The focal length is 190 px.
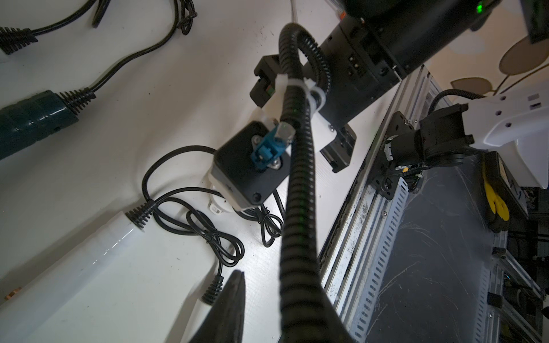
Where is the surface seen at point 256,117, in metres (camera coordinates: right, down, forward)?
(-0.012, -0.033, 0.124)

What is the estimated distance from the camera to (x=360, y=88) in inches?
5.89

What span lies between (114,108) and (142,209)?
0.122 metres

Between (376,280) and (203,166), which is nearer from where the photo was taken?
(203,166)

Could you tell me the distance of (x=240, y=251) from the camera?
25.1 centimetres

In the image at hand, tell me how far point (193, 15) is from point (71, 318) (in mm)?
368

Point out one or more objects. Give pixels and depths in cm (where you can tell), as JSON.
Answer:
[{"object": "dark green blow dryer", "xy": [32, 119]}, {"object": "tabletop", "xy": [207, 74], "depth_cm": 28.4}]

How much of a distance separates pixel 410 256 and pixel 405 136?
23.9 cm

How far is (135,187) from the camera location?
0.748 ft

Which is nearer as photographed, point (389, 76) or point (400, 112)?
point (389, 76)

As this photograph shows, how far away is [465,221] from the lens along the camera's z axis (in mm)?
525

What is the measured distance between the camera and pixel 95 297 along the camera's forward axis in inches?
7.89

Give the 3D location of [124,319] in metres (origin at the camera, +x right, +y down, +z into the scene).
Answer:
(-0.165, 0.153, 0.209)

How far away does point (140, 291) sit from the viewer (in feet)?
0.715

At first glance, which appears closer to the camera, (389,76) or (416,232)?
(389,76)

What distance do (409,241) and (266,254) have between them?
334mm

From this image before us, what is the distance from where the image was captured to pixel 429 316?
0.410 meters

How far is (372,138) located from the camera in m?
0.422
